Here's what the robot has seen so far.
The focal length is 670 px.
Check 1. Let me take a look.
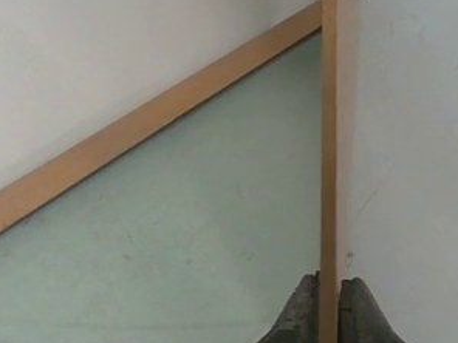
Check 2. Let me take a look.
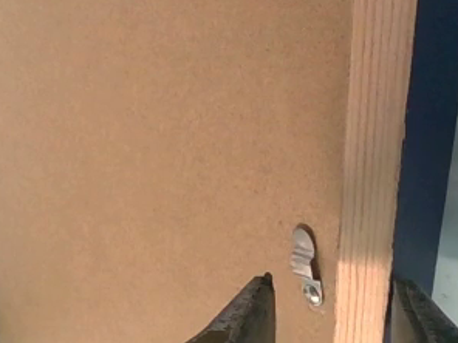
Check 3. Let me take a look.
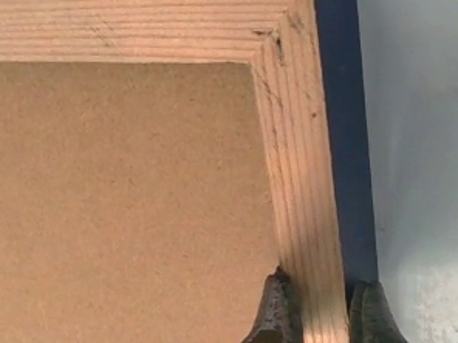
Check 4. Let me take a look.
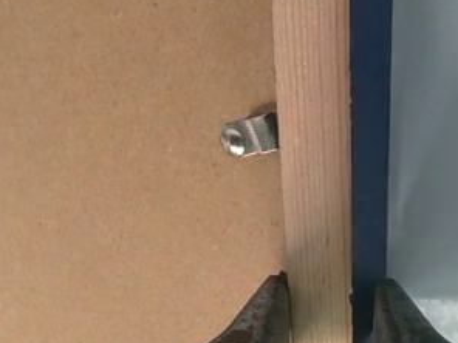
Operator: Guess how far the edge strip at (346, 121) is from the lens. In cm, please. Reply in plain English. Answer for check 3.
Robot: Approximately 12.5 centimetres.
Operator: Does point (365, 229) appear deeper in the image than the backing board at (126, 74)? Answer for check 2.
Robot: no
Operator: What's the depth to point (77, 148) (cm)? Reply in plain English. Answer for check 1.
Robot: It's roughly 34.6 centimetres from the lens.
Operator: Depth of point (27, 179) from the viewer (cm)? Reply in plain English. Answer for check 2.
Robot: 32.3 centimetres.
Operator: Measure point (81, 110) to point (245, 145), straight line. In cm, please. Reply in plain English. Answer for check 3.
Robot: roughly 4.5 centimetres
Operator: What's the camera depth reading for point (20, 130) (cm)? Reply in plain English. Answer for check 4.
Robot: I'd say 19.3 centimetres.
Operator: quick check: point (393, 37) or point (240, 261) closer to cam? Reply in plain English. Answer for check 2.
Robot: Point (393, 37), by the look of it.
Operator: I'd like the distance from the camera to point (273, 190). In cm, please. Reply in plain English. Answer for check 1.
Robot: Maybe 39.4 centimetres.
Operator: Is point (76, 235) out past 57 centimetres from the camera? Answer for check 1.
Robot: no
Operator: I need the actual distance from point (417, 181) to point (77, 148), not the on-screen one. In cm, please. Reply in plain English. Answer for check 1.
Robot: It comes to 22.5 centimetres.
